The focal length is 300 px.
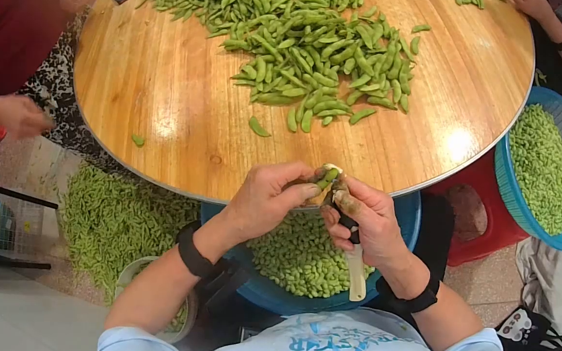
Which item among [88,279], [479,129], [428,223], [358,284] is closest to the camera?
[358,284]

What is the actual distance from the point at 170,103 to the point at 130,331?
36.8 centimetres

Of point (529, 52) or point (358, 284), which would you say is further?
point (529, 52)

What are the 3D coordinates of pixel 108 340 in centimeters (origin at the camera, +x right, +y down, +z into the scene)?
(-19.5, 18.2, 25.5)

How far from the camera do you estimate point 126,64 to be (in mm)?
532

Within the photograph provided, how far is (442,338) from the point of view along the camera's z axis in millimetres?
313

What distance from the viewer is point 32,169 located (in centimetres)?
149.9

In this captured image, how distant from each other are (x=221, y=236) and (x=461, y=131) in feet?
1.258

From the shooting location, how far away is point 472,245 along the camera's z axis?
0.749 m

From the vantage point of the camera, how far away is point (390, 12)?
48.1 cm

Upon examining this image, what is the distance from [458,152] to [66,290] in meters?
1.727

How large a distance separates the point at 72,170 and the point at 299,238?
1.455 meters

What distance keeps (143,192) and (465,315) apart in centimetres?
120.8

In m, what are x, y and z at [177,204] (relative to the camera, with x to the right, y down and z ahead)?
(-0.401, 0.109, 1.106)

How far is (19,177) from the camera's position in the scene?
1.497 meters

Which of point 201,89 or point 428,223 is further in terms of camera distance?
point 428,223

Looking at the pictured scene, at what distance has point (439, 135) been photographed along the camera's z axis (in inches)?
15.94

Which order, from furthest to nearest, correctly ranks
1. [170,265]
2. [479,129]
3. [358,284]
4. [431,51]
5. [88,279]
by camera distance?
[88,279], [431,51], [479,129], [358,284], [170,265]

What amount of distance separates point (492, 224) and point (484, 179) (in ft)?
0.463

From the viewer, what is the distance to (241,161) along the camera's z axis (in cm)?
43.6

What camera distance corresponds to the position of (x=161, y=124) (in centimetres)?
47.3

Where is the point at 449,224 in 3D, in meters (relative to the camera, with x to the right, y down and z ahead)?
(0.383, 0.105, 0.593)

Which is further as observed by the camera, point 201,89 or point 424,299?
point 201,89
